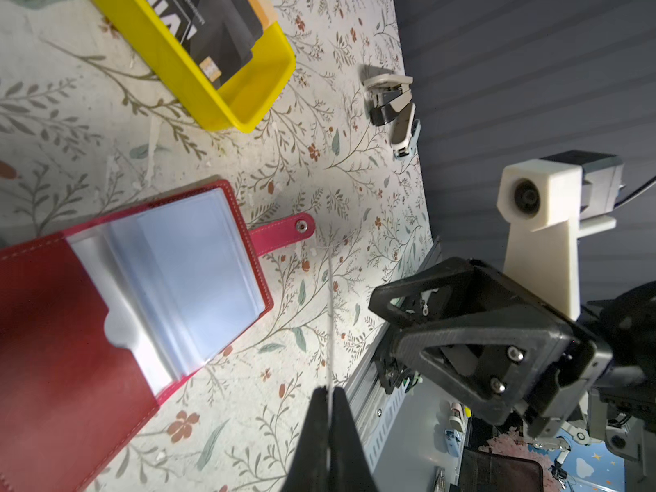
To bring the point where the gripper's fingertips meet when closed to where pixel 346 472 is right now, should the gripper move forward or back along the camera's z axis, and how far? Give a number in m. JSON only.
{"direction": "back", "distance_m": 0.034}

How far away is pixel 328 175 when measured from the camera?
0.32 metres

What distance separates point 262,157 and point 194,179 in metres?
0.07

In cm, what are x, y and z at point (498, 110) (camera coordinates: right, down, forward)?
(33.0, -24.5, 53.7)

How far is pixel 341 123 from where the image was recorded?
0.35 m

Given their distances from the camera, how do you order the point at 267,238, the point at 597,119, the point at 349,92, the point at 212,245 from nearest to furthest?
the point at 212,245
the point at 267,238
the point at 349,92
the point at 597,119

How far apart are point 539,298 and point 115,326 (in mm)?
235

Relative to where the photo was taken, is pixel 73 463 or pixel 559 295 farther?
pixel 559 295

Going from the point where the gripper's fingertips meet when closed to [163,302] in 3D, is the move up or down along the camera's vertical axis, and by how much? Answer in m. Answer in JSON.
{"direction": "up", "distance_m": 0.020}

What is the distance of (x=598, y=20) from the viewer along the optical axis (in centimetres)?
43.4

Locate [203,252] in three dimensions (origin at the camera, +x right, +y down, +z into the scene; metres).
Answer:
(-0.082, 0.004, 0.180)

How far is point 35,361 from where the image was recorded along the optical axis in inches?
4.53

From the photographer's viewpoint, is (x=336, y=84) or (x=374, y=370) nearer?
(x=336, y=84)

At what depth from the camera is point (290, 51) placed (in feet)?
0.70

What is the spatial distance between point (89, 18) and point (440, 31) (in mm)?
595

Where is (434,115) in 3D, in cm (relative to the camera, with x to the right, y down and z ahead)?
(23.0, -26.4, 59.7)

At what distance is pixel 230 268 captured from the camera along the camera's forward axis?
7.68 inches

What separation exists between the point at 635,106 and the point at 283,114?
1.874ft

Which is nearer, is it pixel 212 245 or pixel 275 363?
pixel 212 245

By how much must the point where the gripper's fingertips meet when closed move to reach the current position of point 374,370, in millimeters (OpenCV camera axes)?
(66, 112, 289)

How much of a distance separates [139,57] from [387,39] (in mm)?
455

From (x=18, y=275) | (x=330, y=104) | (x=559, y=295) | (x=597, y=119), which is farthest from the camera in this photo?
(x=597, y=119)

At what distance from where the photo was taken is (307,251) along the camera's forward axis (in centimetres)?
28.2

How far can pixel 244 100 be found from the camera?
0.19 metres

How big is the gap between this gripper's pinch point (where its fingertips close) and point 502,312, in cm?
10.1

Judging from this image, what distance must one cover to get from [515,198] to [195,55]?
202 mm

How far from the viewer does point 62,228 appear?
0.13 metres
